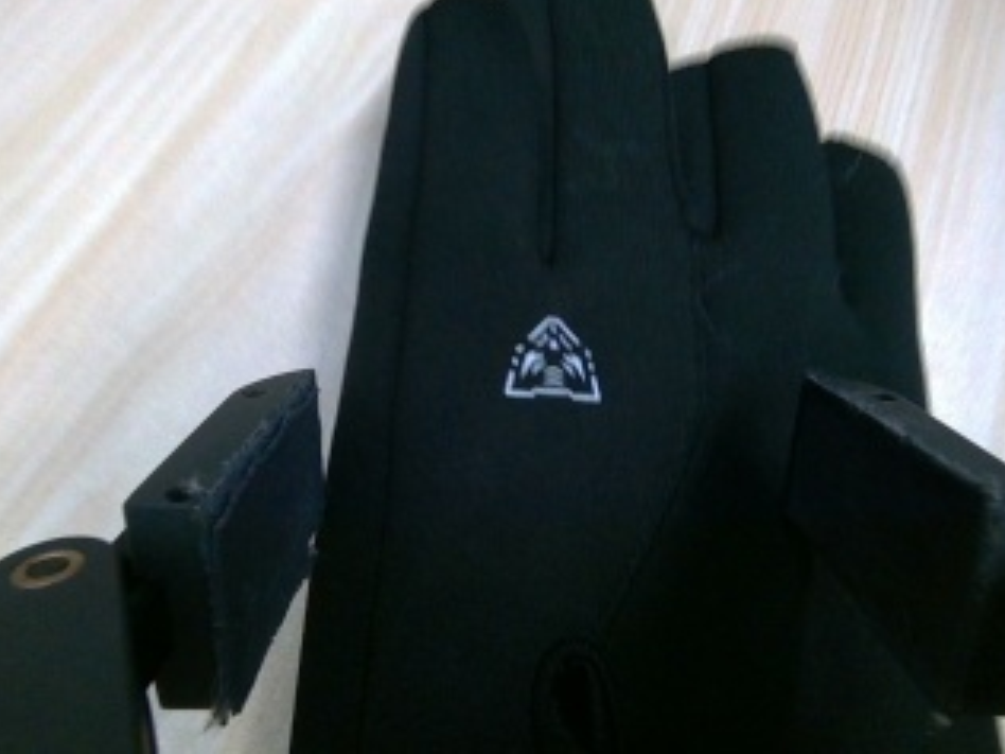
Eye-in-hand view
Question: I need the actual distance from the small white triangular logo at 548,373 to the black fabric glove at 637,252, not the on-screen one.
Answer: 3.0 cm.

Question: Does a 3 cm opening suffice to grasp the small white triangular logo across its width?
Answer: Yes.

